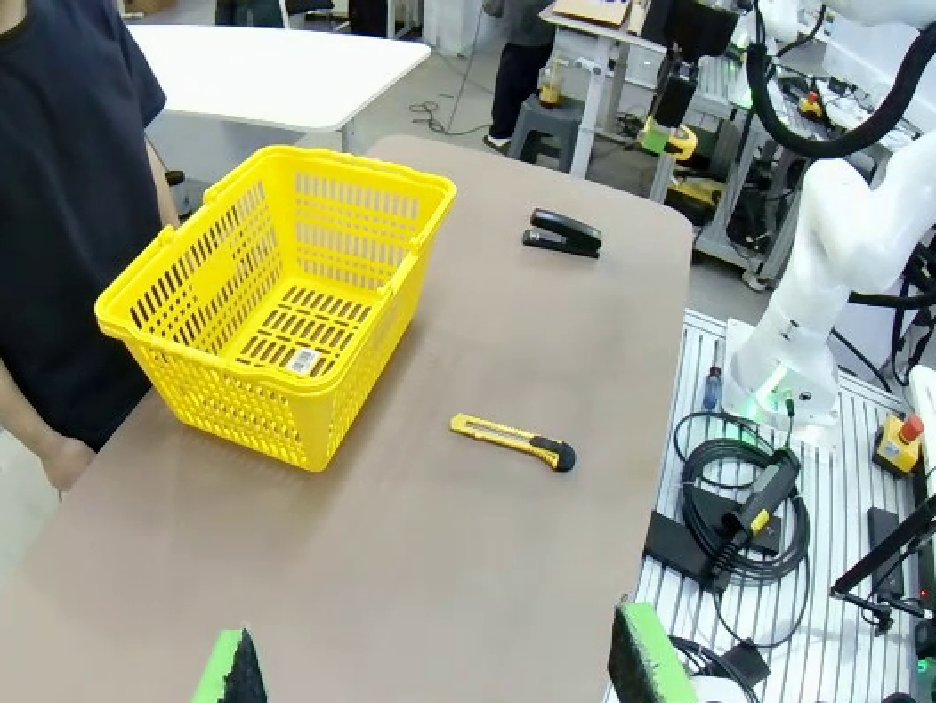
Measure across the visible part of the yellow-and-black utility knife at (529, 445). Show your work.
True size ≈ 14.1 cm
Edge pixels: (456, 417), (574, 462)
Size in the image = √((574 − 456)² + (462 − 417)²) = 126 px
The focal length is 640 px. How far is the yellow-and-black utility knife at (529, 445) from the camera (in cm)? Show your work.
Distance = focal length × true size ÷ size in the image = 640 × 14.1 ÷ 126 = 71.6 cm
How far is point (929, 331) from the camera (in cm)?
177.6
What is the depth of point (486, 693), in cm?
54.5
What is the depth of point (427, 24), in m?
3.727
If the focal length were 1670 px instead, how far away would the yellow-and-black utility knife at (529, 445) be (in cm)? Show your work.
Distance = focal length × true size ÷ size in the image = 1670 × 14.1 ÷ 126 = 186.9 cm
